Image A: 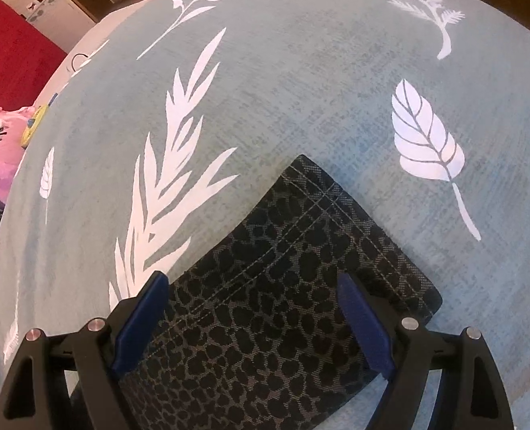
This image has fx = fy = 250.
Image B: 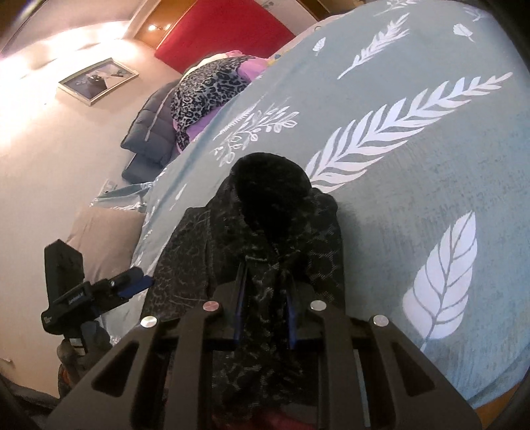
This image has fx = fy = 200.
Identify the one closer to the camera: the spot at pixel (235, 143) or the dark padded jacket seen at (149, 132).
spot at pixel (235, 143)
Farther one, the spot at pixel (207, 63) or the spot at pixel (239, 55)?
spot at pixel (239, 55)
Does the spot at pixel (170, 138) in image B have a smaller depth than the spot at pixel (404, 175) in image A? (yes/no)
No.
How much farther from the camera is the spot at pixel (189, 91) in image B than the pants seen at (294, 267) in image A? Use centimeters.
90.8
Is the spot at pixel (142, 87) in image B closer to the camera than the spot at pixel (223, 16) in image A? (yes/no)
No.
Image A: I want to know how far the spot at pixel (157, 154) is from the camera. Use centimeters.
17.2
